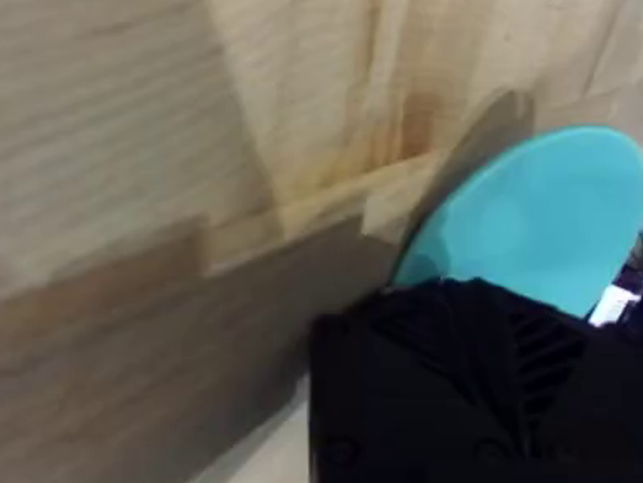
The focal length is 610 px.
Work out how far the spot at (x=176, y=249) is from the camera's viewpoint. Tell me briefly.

Looks like 10.4 cm.

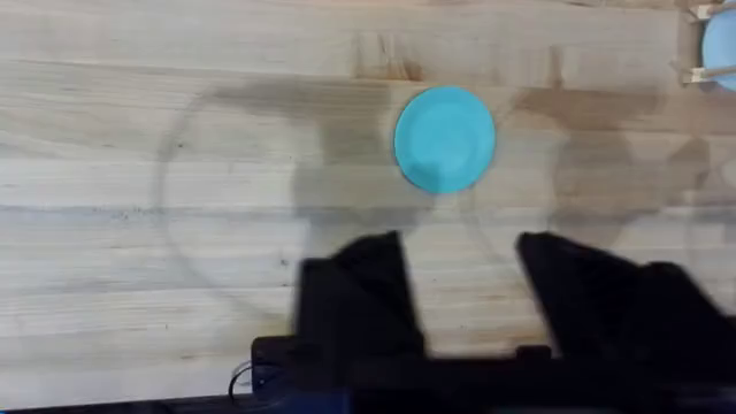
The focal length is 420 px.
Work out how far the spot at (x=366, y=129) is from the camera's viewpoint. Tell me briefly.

Looks like 45.0 cm.

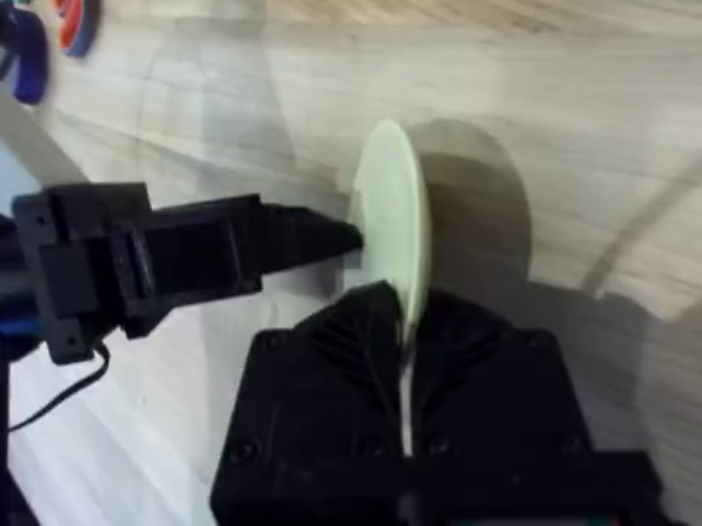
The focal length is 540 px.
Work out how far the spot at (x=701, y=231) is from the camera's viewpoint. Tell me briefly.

Looks like 16.3 cm.

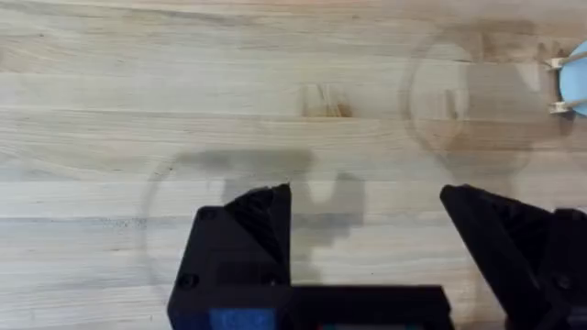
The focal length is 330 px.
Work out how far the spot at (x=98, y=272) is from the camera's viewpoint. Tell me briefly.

Looks like 43.1 cm.

